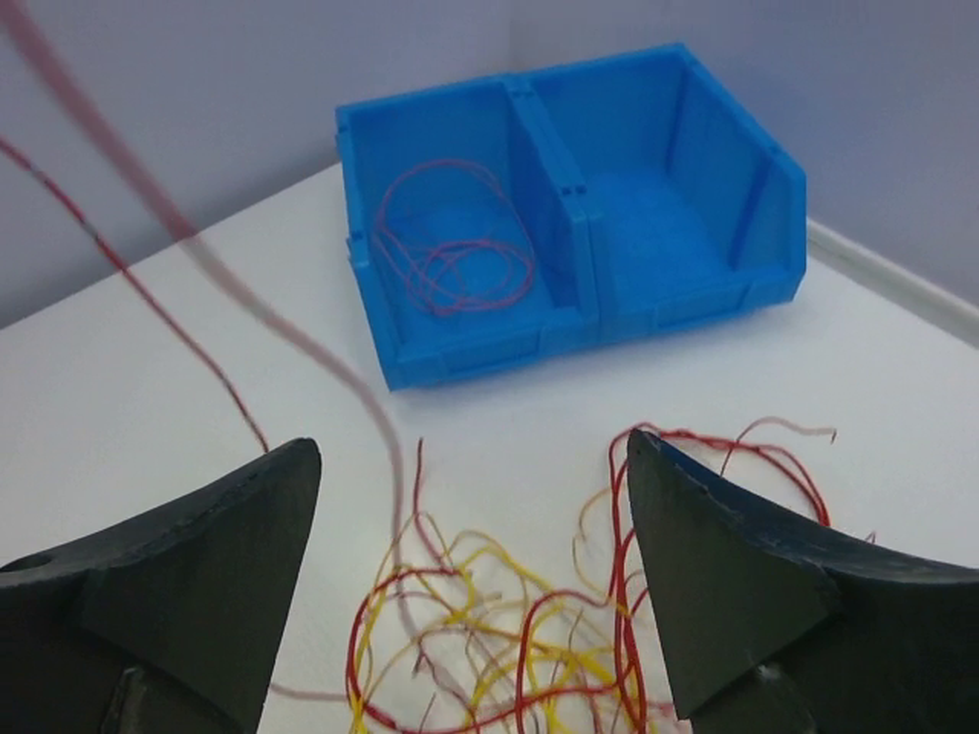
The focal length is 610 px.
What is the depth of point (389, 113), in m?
0.499
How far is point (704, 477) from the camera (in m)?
0.109
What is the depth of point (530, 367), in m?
0.453
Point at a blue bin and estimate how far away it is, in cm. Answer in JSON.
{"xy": [474, 121], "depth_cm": 51.8}
